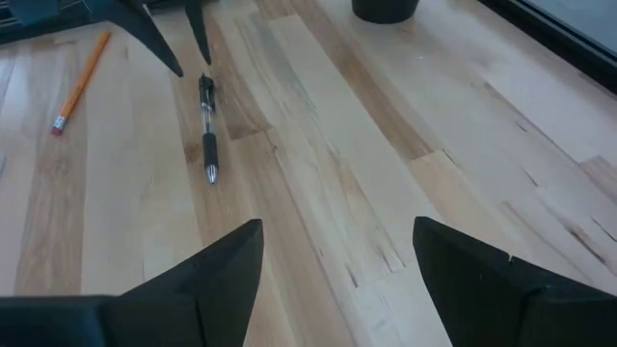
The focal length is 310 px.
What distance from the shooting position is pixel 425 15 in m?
0.392

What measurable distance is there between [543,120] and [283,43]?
28.2cm

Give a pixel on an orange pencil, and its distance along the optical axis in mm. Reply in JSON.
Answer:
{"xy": [81, 79], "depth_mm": 349}

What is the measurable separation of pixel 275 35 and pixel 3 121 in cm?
30.5

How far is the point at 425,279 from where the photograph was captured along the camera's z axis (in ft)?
0.320

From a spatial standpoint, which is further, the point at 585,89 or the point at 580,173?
the point at 585,89

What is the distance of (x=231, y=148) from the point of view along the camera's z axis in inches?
11.18

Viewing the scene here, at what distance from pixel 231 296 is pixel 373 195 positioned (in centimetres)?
18.7

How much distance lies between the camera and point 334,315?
0.199 metres

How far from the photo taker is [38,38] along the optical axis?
1.343 ft

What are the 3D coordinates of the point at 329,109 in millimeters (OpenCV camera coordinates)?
(19, -64, 306)

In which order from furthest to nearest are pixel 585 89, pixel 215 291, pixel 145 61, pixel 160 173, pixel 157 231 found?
pixel 145 61, pixel 585 89, pixel 160 173, pixel 157 231, pixel 215 291

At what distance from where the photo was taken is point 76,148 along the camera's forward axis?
29.4 cm

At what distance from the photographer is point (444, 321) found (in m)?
0.087

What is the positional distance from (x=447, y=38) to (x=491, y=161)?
0.180 m

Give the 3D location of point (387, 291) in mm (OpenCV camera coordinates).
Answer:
(51, 77, 206)

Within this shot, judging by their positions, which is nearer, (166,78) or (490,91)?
(490,91)

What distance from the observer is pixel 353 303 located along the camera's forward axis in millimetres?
203
